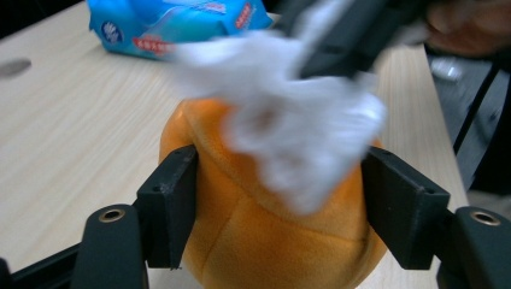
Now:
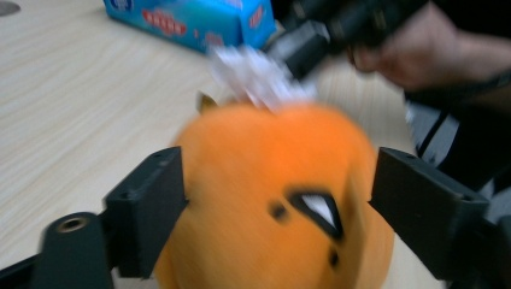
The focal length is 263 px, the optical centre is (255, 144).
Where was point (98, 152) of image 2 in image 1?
[100, 193]
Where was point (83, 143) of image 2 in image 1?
[87, 187]
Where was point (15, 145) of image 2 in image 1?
[28, 200]
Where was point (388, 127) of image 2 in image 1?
[411, 103]
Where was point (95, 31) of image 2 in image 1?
[95, 69]
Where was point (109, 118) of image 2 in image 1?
[109, 156]
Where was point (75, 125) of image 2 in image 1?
[79, 170]
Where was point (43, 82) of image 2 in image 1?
[51, 131]
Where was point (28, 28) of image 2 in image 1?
[38, 81]
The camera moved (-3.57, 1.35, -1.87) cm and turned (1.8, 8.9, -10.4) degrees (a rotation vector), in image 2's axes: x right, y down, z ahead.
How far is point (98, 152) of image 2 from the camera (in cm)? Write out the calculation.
Match in image 1: (100, 193)
Lens distortion: small
Without the rotation = (100, 193) rotated by (-1.8, -8.9, 10.4) degrees = (30, 171)
Parallax in x = 30 − 98 = -68 px
Pixels from centre = 30 − 255 = -225 px
Depth = (focal length × move right − pixels from centre × move ahead) ÷ parallax = (263 × (-3.57) − (-225) × (-1.87)) ÷ (-68) = (-938.91 − 420.75) ÷ (-68) = -1359.66 ÷ (-68) = 20.0 cm
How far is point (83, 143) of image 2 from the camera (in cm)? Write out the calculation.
Match in image 1: (87, 187)
Lens distortion: small
Without the rotation = (87, 187) rotated by (-1.8, -8.9, 10.4) degrees = (15, 162)
Parallax in x = 15 − 83 = -68 px
Pixels from centre = 15 − 255 = -240 px
Depth = (focal length × move right − pixels from centre × move ahead) ÷ parallax = (263 × (-3.57) − (-240) × (-1.87)) ÷ (-68) = (-938.91 − 448.8) ÷ (-68) = -1387.71 ÷ (-68) = 20.4 cm
